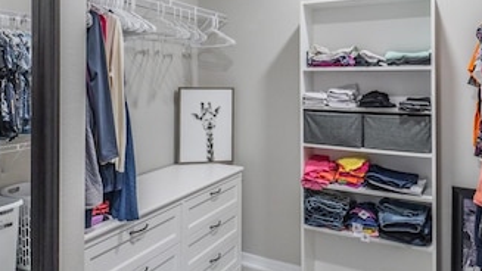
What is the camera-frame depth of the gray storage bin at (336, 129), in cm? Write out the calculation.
Opposite edges: (303, 127), (363, 130)
True size parallel to the image plane ≈ 38.8 cm
Apparent size = √((363 - 303)² + (130 - 127)²) = 60 px
Focal length ≈ 420 px
Distance from the camera = focal length × true size / apparent size = 420 × 38.8 / 60 = 271.6 cm
